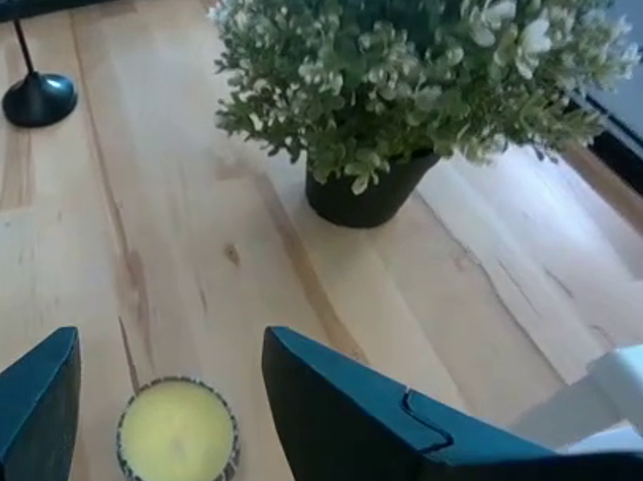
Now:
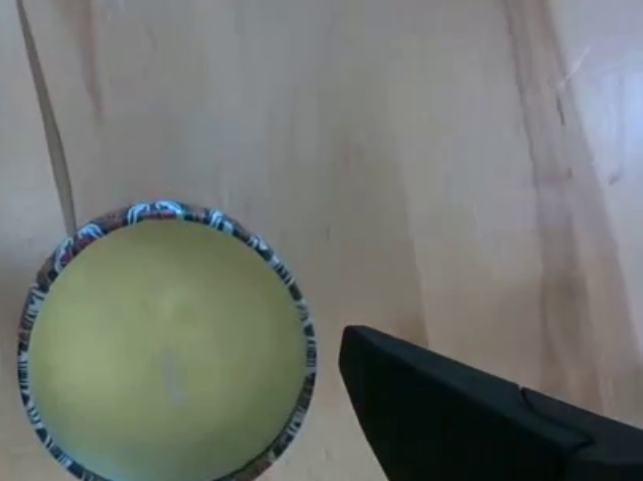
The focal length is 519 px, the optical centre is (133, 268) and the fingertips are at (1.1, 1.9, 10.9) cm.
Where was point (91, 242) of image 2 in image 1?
[146, 388]
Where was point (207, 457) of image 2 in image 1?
[199, 478]
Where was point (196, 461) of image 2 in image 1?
[194, 480]
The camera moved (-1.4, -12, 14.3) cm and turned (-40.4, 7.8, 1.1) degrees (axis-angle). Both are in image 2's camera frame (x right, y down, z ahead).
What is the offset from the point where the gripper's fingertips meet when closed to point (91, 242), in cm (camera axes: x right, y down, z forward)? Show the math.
Match in image 1: (146, 388)
Lens distortion: small
With the camera's turn undone = (146, 388) rotated by (40.4, -7.8, -1.1) degrees = (68, -1)
Parallax in y = -1 - 242 = -243 px
Pixels from centre = -1 - 268 = -269 px
Depth = (focal length · move down - pixels from centre · move ahead) / parallax = (519 · (-12) - (-269) · 14.3) / (-243) = (-6228 - (-3846.7)) / (-243) = -2381.3 / (-243) = 9.8 cm
Right of the camera = (x - centre x) · depth / focal length = (91 - 133) · 9.8 / 519 = -0.8 cm
Down from the camera = (y - centre y) · depth / focal length = (242 - 268) · 9.8 / 519 = -0.5 cm
Offset = (right, down, depth) - fingertips = (-0.8, -0.5, 9.8) - (1.1, 1.9, 10.9) = (-1.9, -2.4, -1.1) cm
If I closed now, would that point be between the fingertips? no
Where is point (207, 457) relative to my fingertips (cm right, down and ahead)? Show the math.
Match in image 1: (199, 478)
Lens distortion: small
With the camera's turn undone = (199, 478) rotated by (40.4, -7.8, -1.1) degrees = (125, 94)
Parallax in y = 94 - 457 = -363 px
Pixels from centre = 94 - 268 = -174 px
Depth = (focal length · move down - pixels from centre · move ahead) / parallax = (519 · (-12) - (-174) · 14.3) / (-363) = (-6228 - (-2488.2)) / (-363) = -3739.8 / (-363) = 10.3 cm
Right of the camera = (x - centre x) · depth / focal length = (207 - 133) · 10.3 / 519 = 1.5 cm
Down from the camera = (y - centre y) · depth / focal length = (457 - 268) · 10.3 / 519 = 3.8 cm
Offset = (right, down, depth) - fingertips = (1.5, 3.8, 10.3) - (1.1, 1.9, 10.9) = (0.4, 1.9, -0.6) cm
If I closed now, would that point be between the fingertips? maybe
